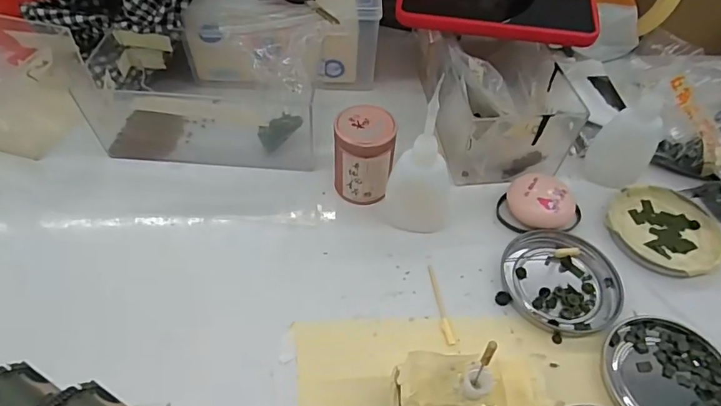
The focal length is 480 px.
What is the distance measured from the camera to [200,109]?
43.2cm

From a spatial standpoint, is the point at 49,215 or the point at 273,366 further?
the point at 49,215

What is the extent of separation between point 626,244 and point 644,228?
0.094 ft

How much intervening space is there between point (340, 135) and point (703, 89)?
1.085 ft

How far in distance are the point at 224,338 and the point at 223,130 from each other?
0.629 feet

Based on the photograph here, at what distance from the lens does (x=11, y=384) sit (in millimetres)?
270

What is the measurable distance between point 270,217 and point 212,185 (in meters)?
0.06

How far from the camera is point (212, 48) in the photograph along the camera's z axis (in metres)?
0.42

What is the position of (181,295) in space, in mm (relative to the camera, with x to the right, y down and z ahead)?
(-122, 63, 325)

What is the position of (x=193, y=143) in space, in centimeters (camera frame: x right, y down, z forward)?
(-14.4, -5.1, 41.0)

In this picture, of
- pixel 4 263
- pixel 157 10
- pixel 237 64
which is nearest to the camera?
pixel 4 263

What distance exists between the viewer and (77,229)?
13.96 inches

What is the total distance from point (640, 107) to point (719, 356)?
0.576 feet

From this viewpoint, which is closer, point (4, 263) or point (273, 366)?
point (273, 366)

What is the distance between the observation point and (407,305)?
1.050 ft

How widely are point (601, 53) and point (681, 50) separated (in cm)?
8.8

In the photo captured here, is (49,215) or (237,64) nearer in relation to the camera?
(49,215)

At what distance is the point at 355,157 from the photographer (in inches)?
13.22

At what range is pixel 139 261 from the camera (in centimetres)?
34.3

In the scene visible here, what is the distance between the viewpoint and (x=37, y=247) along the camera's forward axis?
1.126 ft

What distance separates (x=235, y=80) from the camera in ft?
1.47

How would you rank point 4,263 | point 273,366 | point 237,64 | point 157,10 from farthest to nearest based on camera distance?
point 237,64, point 157,10, point 4,263, point 273,366

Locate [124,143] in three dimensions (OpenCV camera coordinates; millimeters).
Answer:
(-197, -49, 398)
